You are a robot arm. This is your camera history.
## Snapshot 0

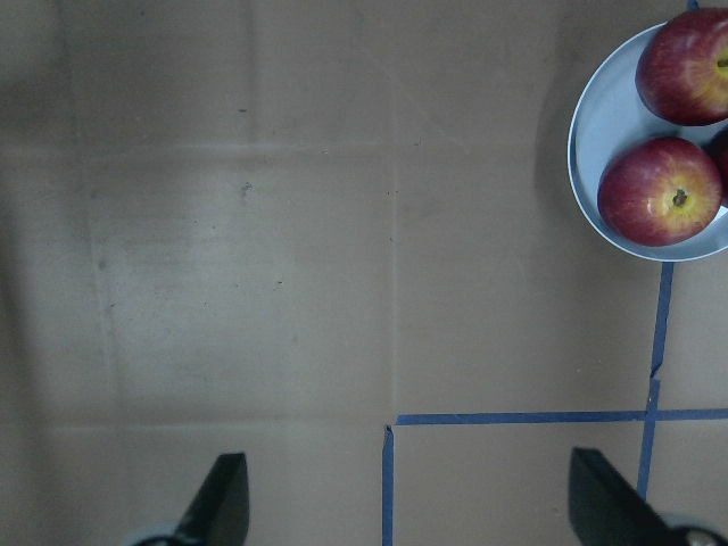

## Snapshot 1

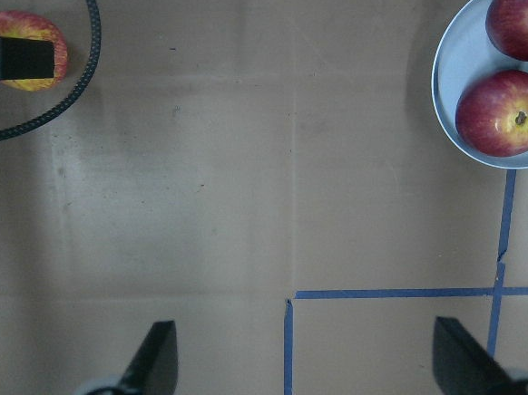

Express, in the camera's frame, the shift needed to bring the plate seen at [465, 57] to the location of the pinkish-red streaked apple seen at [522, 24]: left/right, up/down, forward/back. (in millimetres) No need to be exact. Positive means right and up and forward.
[19, 11, -63]
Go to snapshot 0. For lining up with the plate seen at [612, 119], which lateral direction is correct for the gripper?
right
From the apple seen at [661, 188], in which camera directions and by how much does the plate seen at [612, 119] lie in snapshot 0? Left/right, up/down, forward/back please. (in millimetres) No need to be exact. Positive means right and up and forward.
[-9, 62, 54]
